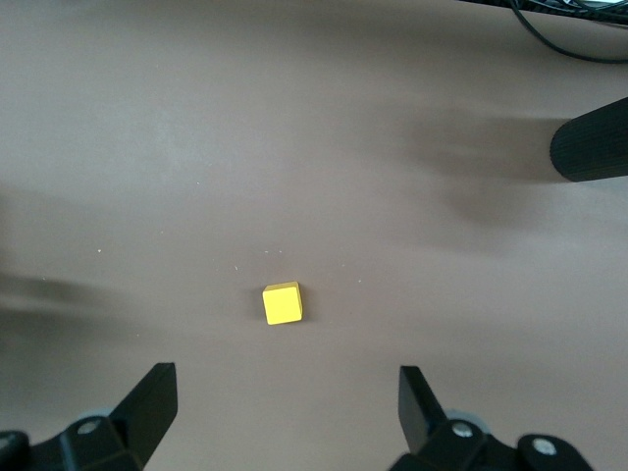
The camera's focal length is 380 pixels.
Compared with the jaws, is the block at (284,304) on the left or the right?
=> Left!
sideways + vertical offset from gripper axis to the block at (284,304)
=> You'd move 32 millimeters to the left and 81 millimeters down.
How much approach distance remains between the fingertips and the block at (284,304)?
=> 376 millimeters ahead.
